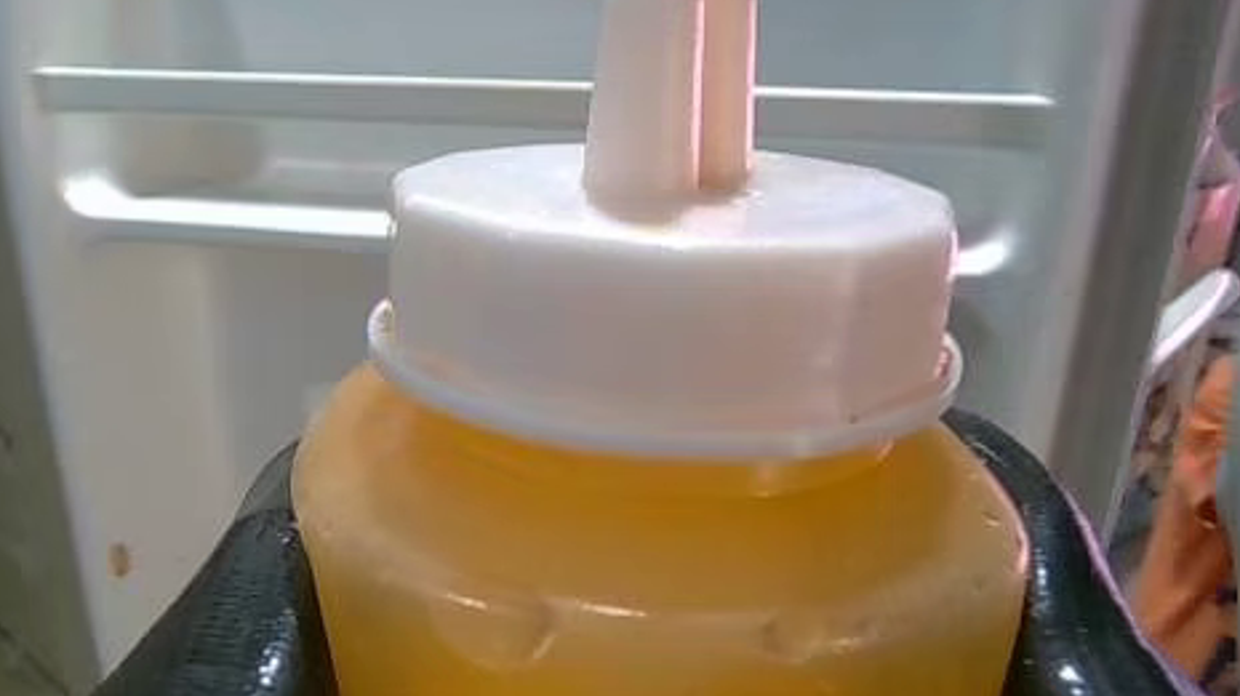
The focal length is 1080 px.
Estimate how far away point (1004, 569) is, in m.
0.064
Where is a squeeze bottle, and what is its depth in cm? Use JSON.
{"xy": [673, 577], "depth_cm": 5.9}
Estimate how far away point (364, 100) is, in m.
0.326
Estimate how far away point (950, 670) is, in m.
0.061
